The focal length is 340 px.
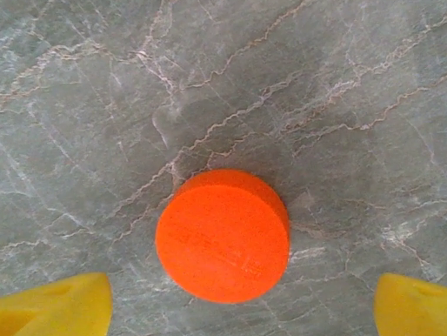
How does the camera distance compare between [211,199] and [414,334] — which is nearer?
[414,334]

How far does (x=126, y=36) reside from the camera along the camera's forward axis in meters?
0.12

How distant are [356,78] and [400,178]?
0.04m

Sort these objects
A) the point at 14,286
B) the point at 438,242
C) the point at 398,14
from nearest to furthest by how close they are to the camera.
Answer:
the point at 398,14
the point at 438,242
the point at 14,286

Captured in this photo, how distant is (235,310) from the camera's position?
0.519 ft

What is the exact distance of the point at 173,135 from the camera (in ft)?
0.44

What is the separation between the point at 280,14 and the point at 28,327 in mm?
111

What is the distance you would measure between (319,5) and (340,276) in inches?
4.24

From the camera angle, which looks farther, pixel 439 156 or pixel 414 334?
pixel 439 156

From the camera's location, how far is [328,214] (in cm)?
13.5

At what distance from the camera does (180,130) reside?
13.4cm

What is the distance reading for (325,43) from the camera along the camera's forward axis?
0.12 metres

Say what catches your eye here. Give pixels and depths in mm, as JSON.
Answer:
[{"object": "red cap", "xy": [222, 236], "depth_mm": 124}]

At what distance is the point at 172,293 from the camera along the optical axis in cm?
16.0

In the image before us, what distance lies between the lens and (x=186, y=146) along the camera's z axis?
0.14 metres

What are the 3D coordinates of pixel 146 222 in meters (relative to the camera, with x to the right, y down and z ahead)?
(-0.033, 0.024, 0.150)

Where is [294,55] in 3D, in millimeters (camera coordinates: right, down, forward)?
(25, -40, 118)

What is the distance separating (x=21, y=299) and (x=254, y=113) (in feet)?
0.29
